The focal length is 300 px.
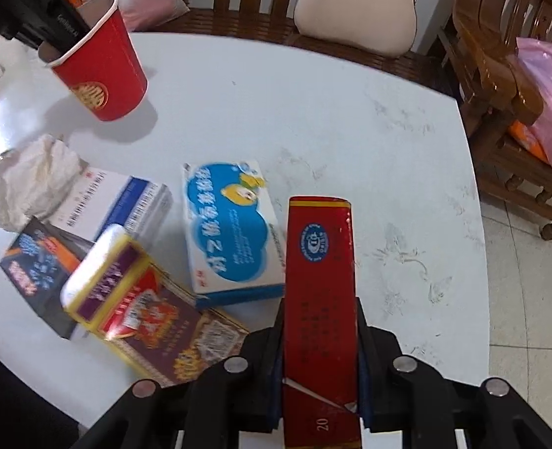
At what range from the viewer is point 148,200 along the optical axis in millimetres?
204

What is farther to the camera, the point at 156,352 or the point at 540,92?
the point at 540,92

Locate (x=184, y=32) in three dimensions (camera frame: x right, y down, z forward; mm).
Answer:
(-346, -666, 883)

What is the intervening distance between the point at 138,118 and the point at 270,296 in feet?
0.768

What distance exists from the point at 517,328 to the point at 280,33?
1285 mm

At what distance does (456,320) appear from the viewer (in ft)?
0.626

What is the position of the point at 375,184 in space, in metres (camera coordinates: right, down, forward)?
(0.086, -0.035, 0.255)

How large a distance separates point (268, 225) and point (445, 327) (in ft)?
0.482

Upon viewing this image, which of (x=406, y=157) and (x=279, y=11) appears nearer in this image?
(x=406, y=157)

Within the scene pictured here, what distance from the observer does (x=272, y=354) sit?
81 mm

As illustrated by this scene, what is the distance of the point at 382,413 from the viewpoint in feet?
0.191

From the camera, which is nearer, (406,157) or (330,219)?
(330,219)

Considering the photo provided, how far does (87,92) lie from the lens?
163 millimetres

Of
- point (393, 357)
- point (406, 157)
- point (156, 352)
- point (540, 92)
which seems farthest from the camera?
point (540, 92)

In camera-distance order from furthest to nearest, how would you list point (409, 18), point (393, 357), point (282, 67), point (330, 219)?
1. point (409, 18)
2. point (282, 67)
3. point (330, 219)
4. point (393, 357)

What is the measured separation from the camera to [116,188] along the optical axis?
20.8 centimetres

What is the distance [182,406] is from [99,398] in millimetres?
139

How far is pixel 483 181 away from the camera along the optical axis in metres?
0.827

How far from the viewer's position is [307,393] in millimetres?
76

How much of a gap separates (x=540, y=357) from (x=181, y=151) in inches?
44.90

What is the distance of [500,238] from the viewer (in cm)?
89.3

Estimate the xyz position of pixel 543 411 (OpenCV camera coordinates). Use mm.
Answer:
(826, 608, 540)

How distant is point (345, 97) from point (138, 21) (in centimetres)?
90.4
